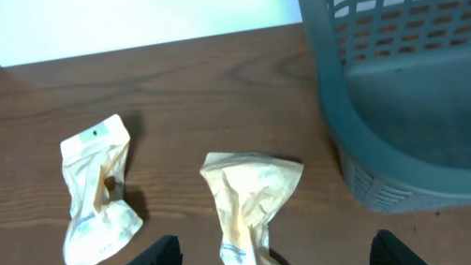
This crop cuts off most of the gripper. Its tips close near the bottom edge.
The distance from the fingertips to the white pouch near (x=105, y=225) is 38.3 centimeters.
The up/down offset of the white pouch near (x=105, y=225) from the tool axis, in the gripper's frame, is 20.7 centimeters down.
